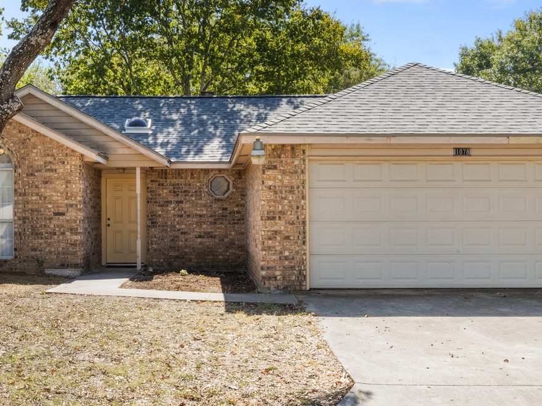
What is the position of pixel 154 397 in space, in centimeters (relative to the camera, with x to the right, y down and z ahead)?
(-100, 167, 497)

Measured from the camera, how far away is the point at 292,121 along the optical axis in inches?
431

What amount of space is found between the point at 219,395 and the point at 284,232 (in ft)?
18.8

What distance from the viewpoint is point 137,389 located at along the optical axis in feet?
16.9

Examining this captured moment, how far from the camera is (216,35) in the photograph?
1101 inches

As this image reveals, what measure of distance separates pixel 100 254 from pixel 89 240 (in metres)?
1.59

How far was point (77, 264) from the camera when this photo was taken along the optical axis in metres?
13.3

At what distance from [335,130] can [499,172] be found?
317 cm

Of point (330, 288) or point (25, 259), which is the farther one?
point (25, 259)

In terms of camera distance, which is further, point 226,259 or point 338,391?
point 226,259

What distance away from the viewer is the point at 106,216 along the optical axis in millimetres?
16090

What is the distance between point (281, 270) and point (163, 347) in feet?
14.3

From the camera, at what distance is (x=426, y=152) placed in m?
11.2

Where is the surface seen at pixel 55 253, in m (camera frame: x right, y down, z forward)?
(-4.96, 1.16, 13.34)

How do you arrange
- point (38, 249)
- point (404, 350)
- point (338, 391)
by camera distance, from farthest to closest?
point (38, 249) → point (404, 350) → point (338, 391)

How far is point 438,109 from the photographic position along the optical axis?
39.0 ft

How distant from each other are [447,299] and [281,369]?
5182mm

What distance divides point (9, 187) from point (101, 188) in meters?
2.93

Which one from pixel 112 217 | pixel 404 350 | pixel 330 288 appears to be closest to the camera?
pixel 404 350

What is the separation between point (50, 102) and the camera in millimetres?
14459

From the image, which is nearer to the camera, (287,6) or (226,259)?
(226,259)

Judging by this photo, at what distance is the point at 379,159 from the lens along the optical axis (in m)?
11.1

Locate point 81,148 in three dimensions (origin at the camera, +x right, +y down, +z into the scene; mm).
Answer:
(-4261, -1239, 13233)
